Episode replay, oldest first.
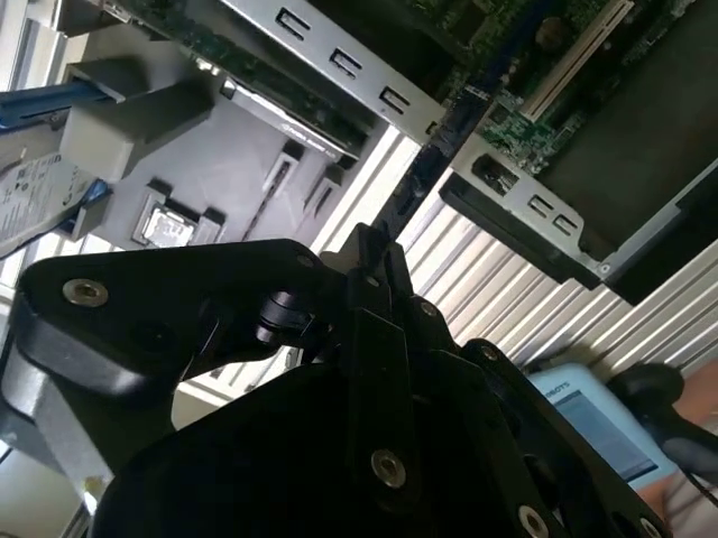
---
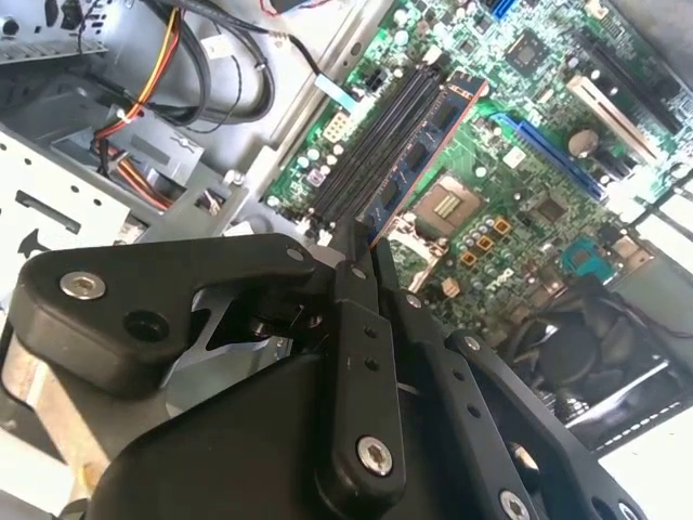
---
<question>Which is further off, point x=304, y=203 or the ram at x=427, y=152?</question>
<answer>point x=304, y=203</answer>
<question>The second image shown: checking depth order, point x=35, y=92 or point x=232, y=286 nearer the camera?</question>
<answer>point x=232, y=286</answer>
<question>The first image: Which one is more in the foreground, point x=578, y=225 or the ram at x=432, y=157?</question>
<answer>the ram at x=432, y=157</answer>
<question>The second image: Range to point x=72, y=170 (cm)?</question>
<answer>18.1 cm</answer>
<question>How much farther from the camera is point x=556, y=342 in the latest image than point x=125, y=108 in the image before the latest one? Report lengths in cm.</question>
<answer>6.9 cm</answer>
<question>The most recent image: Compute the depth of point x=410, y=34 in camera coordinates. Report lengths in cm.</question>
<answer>27.5 cm</answer>
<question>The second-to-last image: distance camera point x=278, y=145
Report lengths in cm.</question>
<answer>33.4 cm</answer>
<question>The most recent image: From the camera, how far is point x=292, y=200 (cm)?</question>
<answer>33.7 cm</answer>
